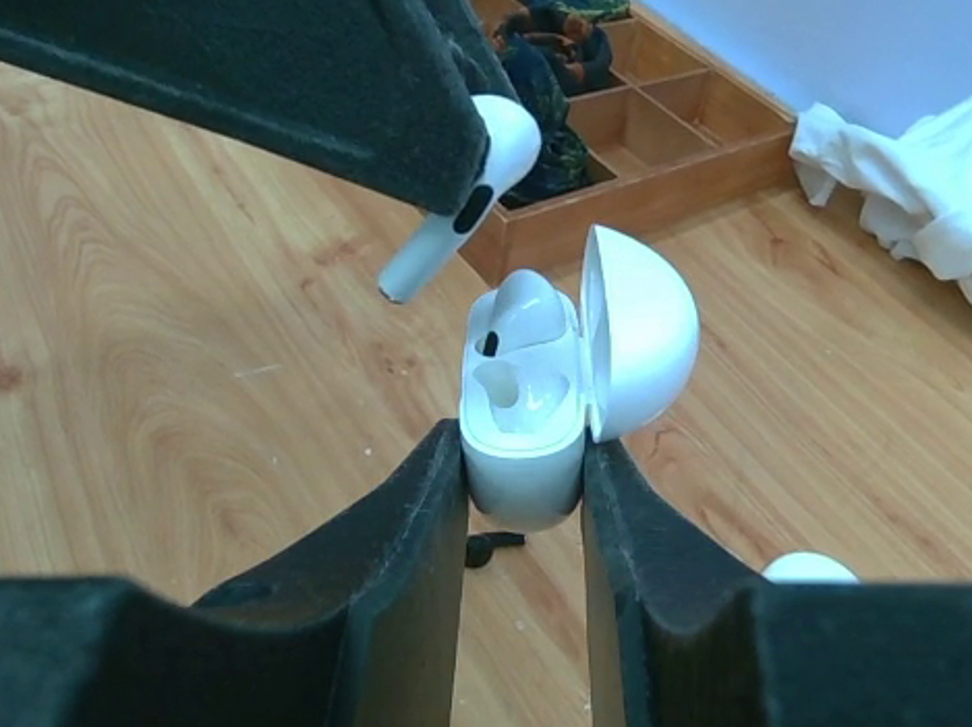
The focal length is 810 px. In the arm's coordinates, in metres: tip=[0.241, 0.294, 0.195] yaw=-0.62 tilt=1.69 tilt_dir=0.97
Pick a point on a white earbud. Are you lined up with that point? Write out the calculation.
White earbud: pixel (529, 317)
Going straight down, the gripper lands at: (526, 444)
Error right in the image ≈ -0.003 m
Error up in the image ≈ 0.011 m
Image right, in the arm's axes = (cos(yaw), sin(yaw)) = (cos(-0.62), sin(-0.62)) = (0.814, -0.581)
Image up, in the arm's axes = (-sin(yaw), cos(yaw)) = (0.581, 0.814)
Move = error right × image right + error up × image up = -0.003 × (0.814, -0.581) + 0.011 × (0.581, 0.814) = (0.004, 0.011) m
Target = tip + move = (0.241, 0.294) + (0.004, 0.011) = (0.245, 0.305) m
Length of the move = √(0.004² + 0.011²) = 0.012 m
Lined up (within 0.02 m)? 0.012 < 0.02, so yes
